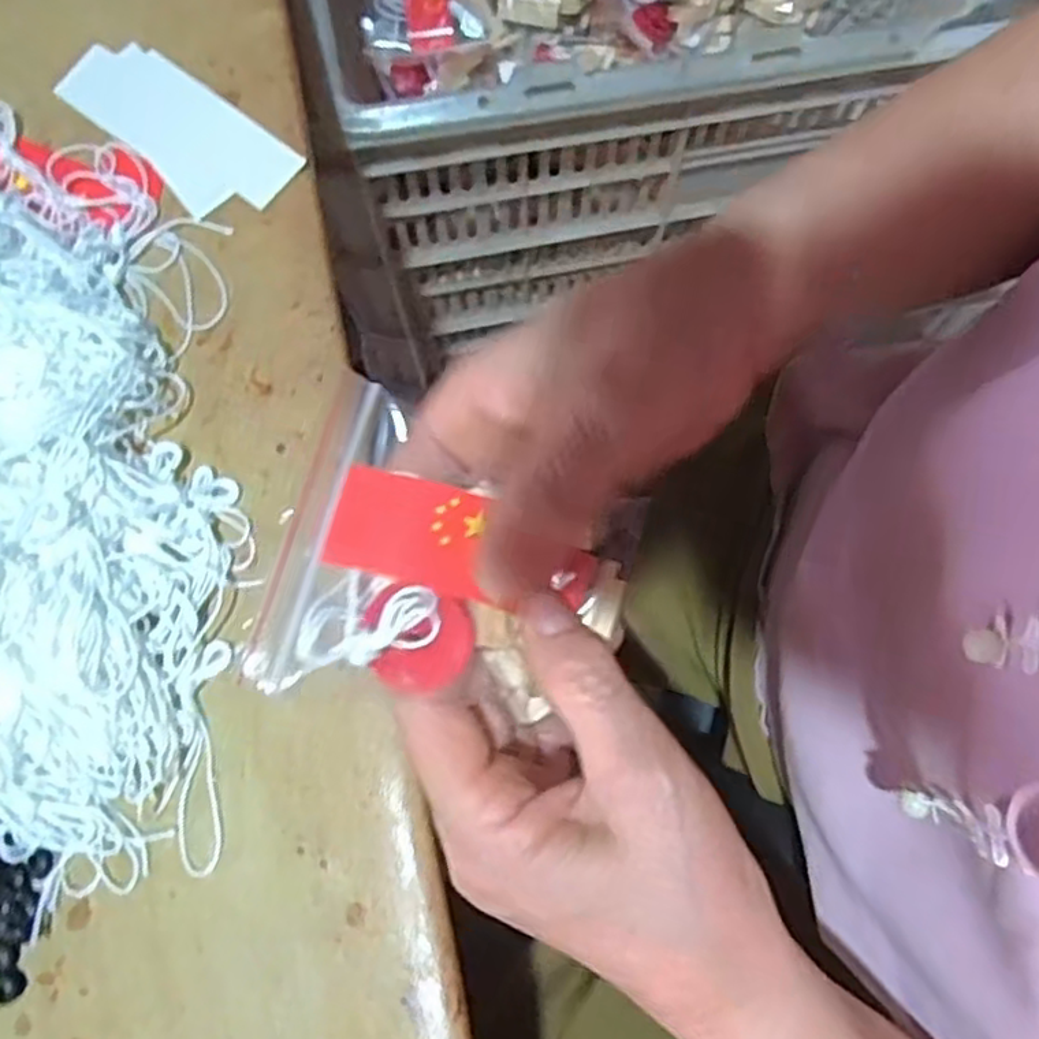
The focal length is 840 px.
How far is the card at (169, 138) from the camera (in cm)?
34.3
